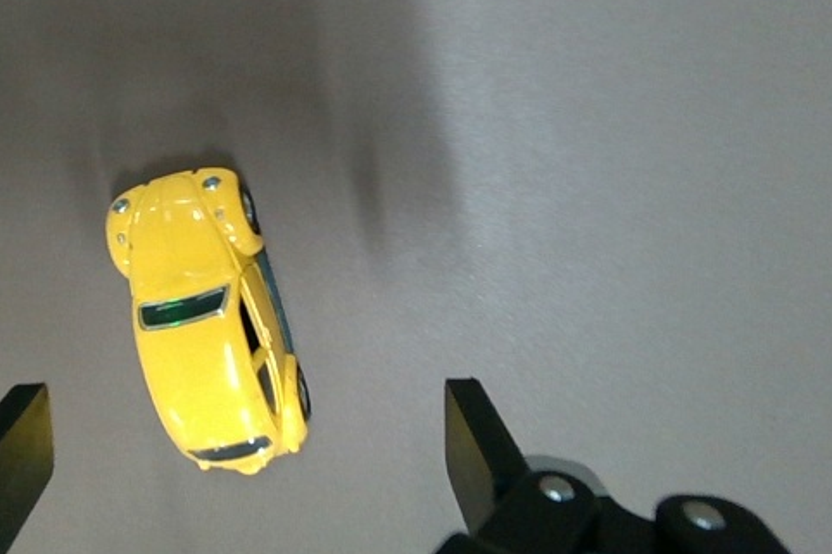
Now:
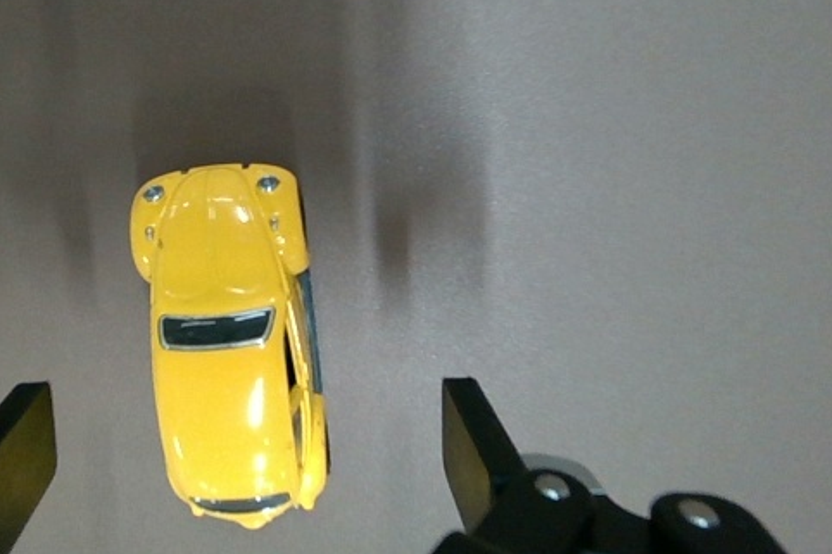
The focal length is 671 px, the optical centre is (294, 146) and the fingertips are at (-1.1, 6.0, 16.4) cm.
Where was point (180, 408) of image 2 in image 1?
[164, 376]
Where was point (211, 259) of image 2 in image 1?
[172, 253]
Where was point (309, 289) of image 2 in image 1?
[268, 265]
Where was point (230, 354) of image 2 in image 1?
[196, 327]
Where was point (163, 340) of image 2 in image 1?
[143, 323]
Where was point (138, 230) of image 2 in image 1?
[113, 237]
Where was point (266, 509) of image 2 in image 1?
[259, 454]
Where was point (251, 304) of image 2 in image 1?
[209, 284]
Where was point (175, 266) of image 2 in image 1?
[145, 262]
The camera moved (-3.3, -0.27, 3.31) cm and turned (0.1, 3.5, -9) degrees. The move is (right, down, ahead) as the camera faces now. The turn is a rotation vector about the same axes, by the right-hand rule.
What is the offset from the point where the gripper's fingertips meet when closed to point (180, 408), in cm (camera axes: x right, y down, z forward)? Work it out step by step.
In image 1: (164, 376)
Lens distortion: small
Corrected for the turn = (164, 376) rotated by (-0.1, -3.5, 9) degrees = (86, 354)
Parallax in x = 86 - 180 = -94 px
Pixels from centre = 86 - 294 = -208 px
Depth = (focal length × move right - pixels from centre × move ahead) / parallax = (671 × (-3.3) - (-208) × 3.31) / (-94) = (-2214.3 - (-688.48)) / (-94) = -1525.82 / (-94) = 16.2 cm
Right of the camera = (x - centre x) × depth / focal length = (180 - 294) × 16.2 / 671 = -2.8 cm
Down from the camera = (y - centre y) × depth / focal length = (408 - 146) × 16.2 / 671 = 6.3 cm
From the fingertips = (right, down, depth) - fingertips = (-2.8, 6.3, 16.2) - (-1.1, 6.0, 16.4) = (-1.7, 0.3, -0.2) cm
Between the fingers? yes
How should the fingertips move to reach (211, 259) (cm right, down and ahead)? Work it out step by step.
In image 1: (172, 253)
Lens distortion: small
Corrected for the turn = (172, 253) rotated by (-0.1, -3.5, 9) degrees = (114, 232)
Parallax in x = 114 - 211 = -97 px
Pixels from centre = 114 - 294 = -180 px
Depth = (focal length × move right - pixels from centre × move ahead) / parallax = (671 × (-3.3) - (-180) × 3.31) / (-97) = (-2214.3 - (-595.8)) / (-97) = -1618.5 / (-97) = 16.7 cm
Right of the camera = (x - centre x) × depth / focal length = (211 - 294) × 16.7 / 671 = -2.1 cm
Down from the camera = (y - centre y) × depth / focal length = (259 - 146) × 16.7 / 671 = 2.8 cm
From the fingertips = (right, down, depth) - fingertips = (-2.1, 2.8, 16.7) - (-1.1, 6.0, 16.4) = (-1.0, -3.2, 0.3) cm
Between the fingers? no
